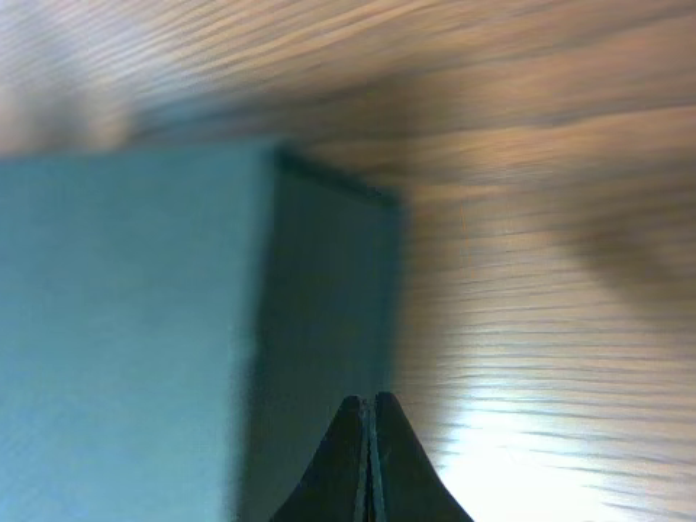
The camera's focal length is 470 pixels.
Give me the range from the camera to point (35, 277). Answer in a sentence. The z-distance from the camera to point (35, 277) is 17.1 centimetres.
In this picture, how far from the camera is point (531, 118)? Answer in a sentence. The camera sees point (531, 118) at a depth of 16.0 centimetres.
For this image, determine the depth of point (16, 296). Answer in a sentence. Judging by eye, point (16, 296) is 17.7 centimetres from the camera.
